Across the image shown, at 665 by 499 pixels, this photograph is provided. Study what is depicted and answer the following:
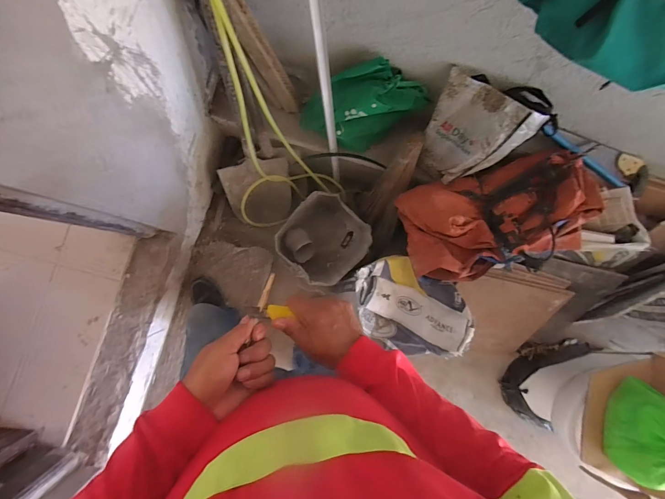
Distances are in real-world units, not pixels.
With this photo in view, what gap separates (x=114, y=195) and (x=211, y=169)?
58.6 centimetres

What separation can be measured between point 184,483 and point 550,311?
4.440 ft

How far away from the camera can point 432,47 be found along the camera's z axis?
0.869m

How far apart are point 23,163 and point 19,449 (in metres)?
0.946

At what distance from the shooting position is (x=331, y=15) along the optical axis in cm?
87.1

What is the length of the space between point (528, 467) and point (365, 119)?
0.963 meters

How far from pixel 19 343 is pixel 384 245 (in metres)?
1.286

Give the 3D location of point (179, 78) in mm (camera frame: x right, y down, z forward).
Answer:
(-420, -470, 910)

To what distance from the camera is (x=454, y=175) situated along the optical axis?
1.035 m

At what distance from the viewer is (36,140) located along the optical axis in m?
0.502

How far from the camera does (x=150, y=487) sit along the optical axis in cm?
29.5

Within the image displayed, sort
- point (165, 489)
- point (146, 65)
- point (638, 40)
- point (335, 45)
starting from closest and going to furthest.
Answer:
1. point (165, 489)
2. point (638, 40)
3. point (146, 65)
4. point (335, 45)

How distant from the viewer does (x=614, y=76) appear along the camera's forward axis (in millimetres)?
446

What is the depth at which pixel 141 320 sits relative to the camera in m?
1.078

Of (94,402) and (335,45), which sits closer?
(335,45)

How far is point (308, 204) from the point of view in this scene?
1.211 metres

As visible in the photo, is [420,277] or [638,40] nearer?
[638,40]

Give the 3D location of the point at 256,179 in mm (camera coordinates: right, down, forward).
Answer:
(-279, -260, 1220)

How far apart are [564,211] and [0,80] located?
1229 mm

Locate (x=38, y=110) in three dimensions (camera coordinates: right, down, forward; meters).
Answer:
(-0.437, -0.207, 0.492)

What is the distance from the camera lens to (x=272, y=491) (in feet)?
0.747

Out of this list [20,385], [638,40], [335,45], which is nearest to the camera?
[638,40]
